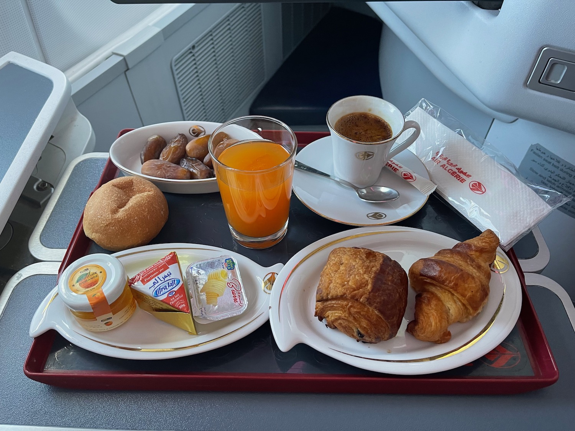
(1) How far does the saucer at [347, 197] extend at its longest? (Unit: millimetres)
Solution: about 120 mm
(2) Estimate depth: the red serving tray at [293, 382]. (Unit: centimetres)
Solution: about 42.9 cm
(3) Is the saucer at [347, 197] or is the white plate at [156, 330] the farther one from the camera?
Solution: the saucer
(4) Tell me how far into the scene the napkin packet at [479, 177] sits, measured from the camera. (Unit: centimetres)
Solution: about 53.7 cm
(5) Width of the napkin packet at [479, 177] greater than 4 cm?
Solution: yes
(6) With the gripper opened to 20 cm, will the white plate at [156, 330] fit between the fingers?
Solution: yes
